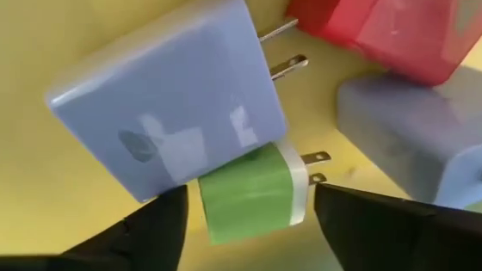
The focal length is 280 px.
**Which way should you move, and how far in each direction, so you point directly at the red block at (416,33)?**
Translate 4.4cm to the right and 5.9cm up.

**Find the depth of the green-and-white plug block at (256,189).**
Somewhere near 9.6cm.

**Please tell me the depth of the red block at (416,33) as seen from the camera.**
It's about 8.1cm away.

